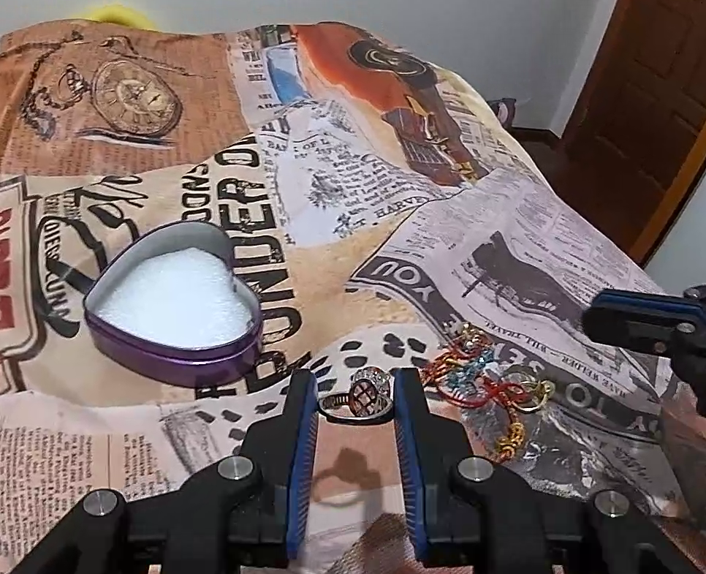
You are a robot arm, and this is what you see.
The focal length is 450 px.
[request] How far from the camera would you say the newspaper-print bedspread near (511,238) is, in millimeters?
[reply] 362 millimeters
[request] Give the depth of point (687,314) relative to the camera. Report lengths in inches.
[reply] 5.6 inches
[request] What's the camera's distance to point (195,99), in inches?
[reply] 22.0 inches
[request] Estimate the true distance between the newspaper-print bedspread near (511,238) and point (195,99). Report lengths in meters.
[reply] 0.459 meters
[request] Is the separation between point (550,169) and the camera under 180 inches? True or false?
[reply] True
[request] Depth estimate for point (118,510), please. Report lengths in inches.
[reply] 2.6 inches
